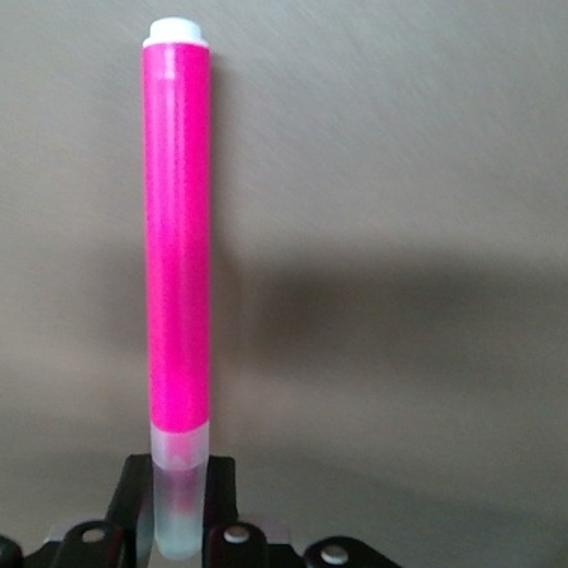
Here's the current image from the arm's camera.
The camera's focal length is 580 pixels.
the pink marker width across	0.5 inches
measured depth of the pink marker	4.8 inches
the pink marker major axis length	5.0 inches
